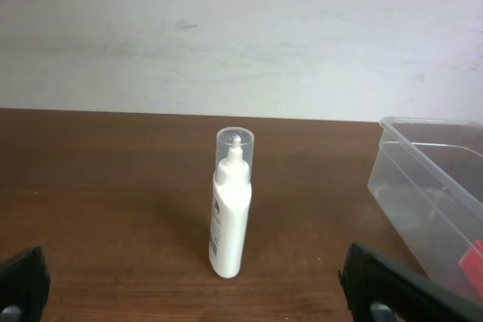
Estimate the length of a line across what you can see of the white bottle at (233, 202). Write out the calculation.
Real size ≈ 3.1 cm
Opposite edges: (212, 201), (250, 204)
Apparent size = sqrt((250 - 212)^2 + (204 - 201)^2) = 38 px
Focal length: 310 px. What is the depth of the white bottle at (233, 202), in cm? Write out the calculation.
Distance from the camera = focal length * real size / apparent size = 310 * 3.1 / 38 = 25.3 cm
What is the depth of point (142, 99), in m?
0.610
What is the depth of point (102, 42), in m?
0.557
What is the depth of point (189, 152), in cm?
49.2
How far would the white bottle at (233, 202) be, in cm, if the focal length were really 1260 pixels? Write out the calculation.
Distance from the camera = focal length * real size / apparent size = 1260 * 3.1 / 38 = 102.8 cm
